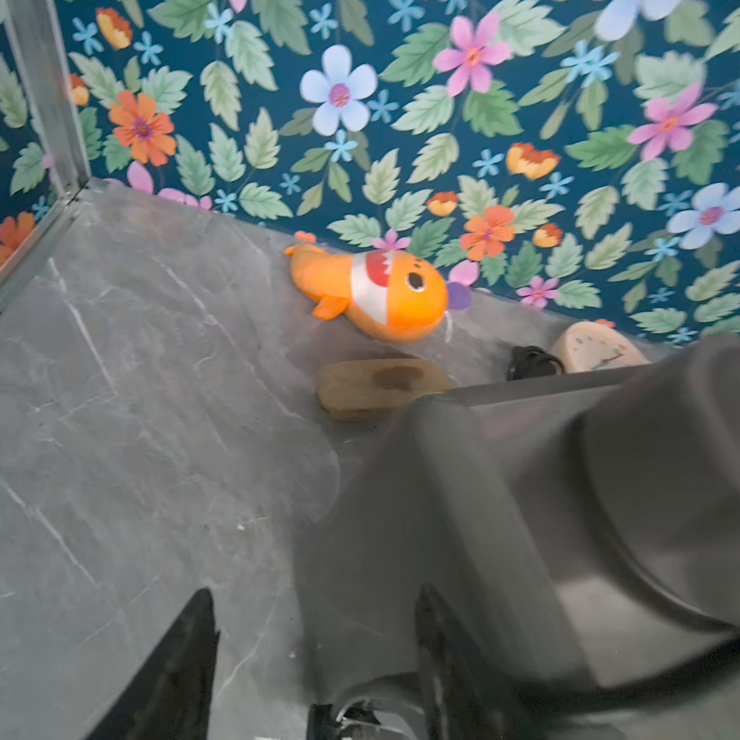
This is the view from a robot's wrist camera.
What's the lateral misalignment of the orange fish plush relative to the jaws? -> Right: 6.5 centimeters.
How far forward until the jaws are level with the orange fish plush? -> 38.9 centimeters.
